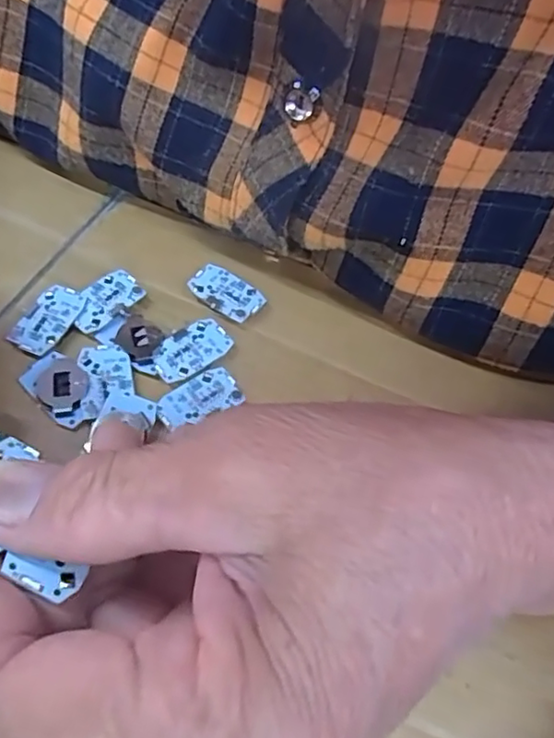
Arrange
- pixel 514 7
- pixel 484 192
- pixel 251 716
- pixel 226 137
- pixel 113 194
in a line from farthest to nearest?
pixel 113 194, pixel 226 137, pixel 484 192, pixel 514 7, pixel 251 716

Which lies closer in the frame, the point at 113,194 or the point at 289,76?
the point at 289,76

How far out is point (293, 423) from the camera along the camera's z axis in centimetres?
11.7

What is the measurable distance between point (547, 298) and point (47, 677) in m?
0.183

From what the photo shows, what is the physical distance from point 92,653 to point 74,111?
208 mm

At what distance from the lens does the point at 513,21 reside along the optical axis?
164 millimetres

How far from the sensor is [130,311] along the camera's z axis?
0.748ft

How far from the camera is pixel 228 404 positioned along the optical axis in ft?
0.698

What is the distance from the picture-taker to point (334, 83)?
191 millimetres

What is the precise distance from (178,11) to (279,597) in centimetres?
19.1

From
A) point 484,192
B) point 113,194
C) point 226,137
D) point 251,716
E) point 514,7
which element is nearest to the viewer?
point 251,716

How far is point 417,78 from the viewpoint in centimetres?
18.5

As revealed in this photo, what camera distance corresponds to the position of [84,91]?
0.740 feet

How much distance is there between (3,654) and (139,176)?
19.3 cm

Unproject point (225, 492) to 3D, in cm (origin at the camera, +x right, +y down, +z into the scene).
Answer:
(-0.9, 2.3, 11.1)

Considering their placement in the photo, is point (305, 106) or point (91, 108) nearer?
point (305, 106)

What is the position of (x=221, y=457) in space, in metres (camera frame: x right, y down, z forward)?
(-0.010, 0.017, 0.113)

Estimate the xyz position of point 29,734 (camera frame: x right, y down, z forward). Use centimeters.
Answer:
(-4.0, 5.9, 9.9)

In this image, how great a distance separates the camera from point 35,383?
0.682 feet

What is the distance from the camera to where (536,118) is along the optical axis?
0.163m

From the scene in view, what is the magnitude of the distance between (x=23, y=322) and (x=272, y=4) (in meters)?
0.138

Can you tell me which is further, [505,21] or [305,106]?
[305,106]

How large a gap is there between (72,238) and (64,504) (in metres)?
0.162
